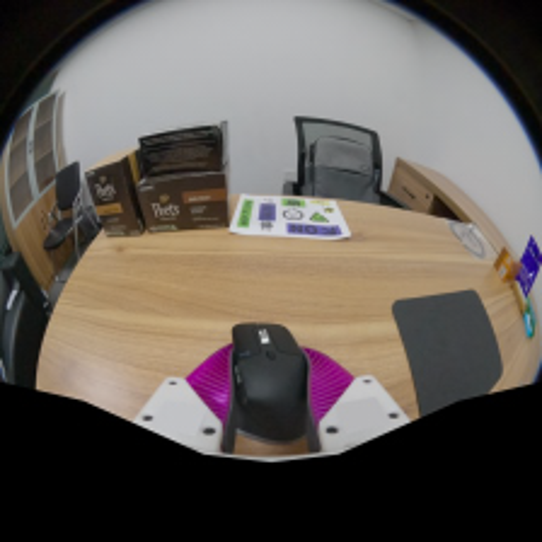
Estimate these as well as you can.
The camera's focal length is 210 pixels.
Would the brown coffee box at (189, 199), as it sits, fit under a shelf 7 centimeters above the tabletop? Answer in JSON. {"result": false}
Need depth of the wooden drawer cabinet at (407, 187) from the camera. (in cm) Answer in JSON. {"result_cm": 95.8}
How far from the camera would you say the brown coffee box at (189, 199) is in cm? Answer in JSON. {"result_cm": 29.4}
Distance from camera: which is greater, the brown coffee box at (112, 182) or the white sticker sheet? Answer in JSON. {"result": "white sticker sheet"}
